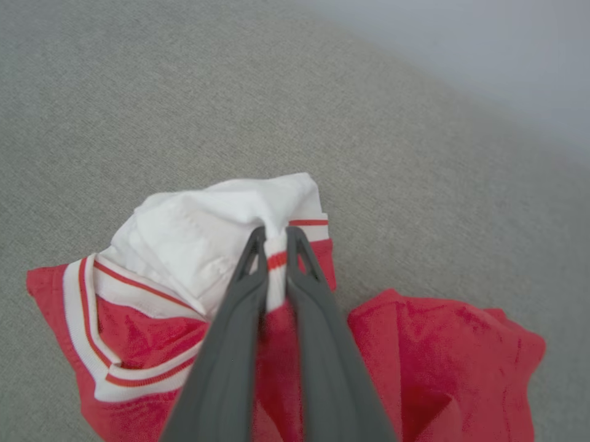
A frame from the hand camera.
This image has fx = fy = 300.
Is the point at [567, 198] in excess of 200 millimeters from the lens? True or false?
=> true
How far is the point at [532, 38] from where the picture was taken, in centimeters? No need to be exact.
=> Depth: 35 centimeters.
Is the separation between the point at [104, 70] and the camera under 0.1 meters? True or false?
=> false
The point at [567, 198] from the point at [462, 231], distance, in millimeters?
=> About 118 millimeters, straight-line.
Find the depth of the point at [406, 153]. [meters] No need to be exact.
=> Somewhere near 0.26 meters.
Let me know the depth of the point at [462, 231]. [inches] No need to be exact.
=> It's about 9 inches away.
